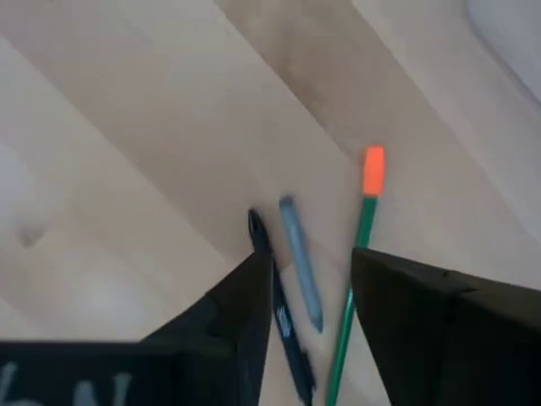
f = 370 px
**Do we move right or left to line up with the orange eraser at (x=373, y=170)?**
Right.

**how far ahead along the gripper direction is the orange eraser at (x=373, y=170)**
91 mm.

